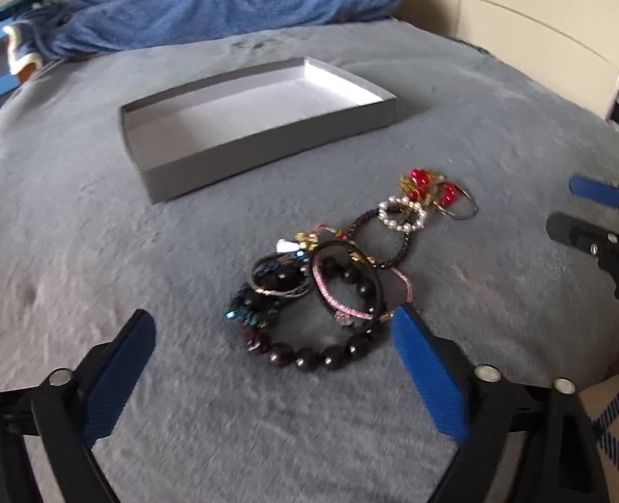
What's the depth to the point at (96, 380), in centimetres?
6.3 centimetres
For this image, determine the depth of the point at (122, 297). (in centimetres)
19.0 centimetres
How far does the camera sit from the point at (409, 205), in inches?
9.9 inches
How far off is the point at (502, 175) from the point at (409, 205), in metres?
0.153 metres
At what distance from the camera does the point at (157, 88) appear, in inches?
17.2 inches
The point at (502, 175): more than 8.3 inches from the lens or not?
yes
